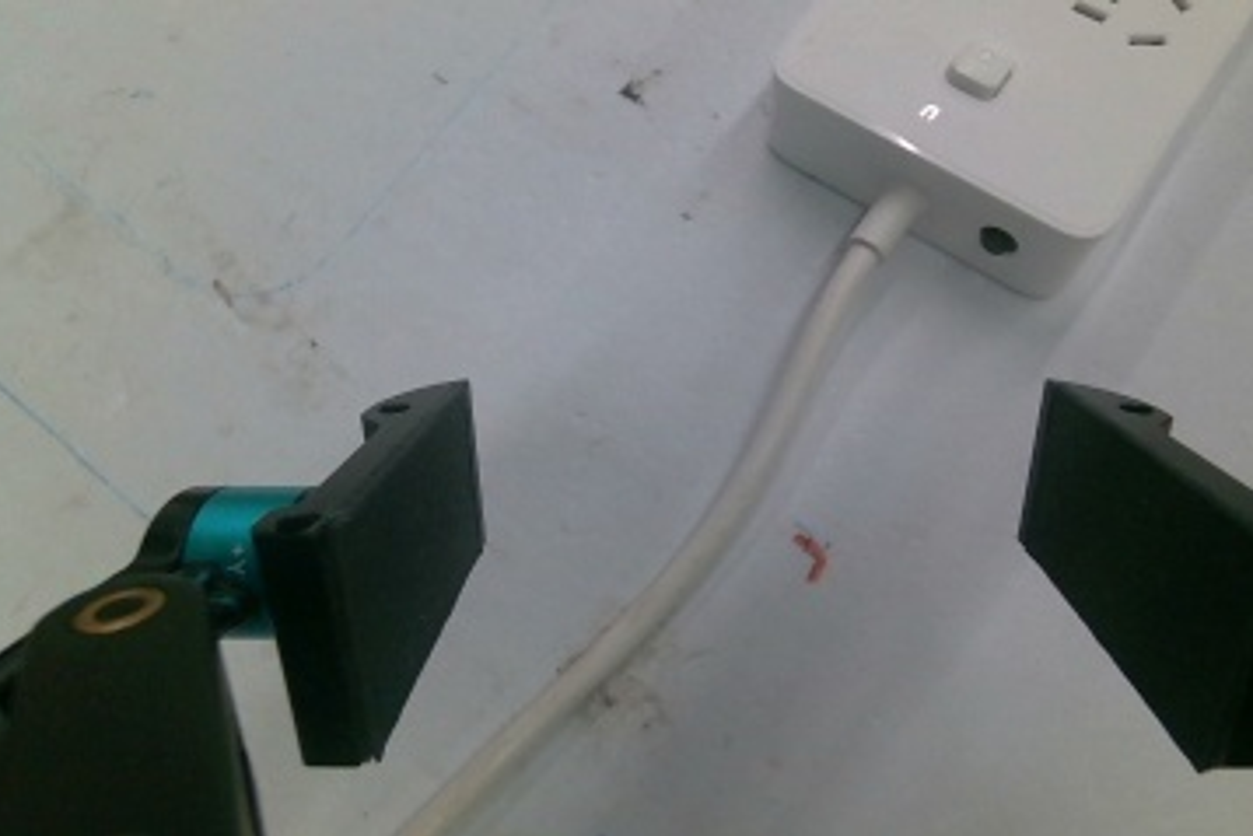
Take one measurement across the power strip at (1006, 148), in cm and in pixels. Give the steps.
True size ≈ 8.9 cm
Opposite edges: (775, 148), (1170, 148)
Size in pixels = 1170 − 775 = 395 px
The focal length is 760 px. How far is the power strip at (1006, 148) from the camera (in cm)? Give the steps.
Depth = focal length × true size / size in pixels = 760 × 8.9 / 395 = 17.1 cm
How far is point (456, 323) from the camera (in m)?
0.199
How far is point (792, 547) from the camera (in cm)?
17.5
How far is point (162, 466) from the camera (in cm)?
19.6
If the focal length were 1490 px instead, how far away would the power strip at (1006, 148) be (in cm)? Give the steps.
Depth = focal length × true size / size in pixels = 1490 × 8.9 / 395 = 33.6 cm
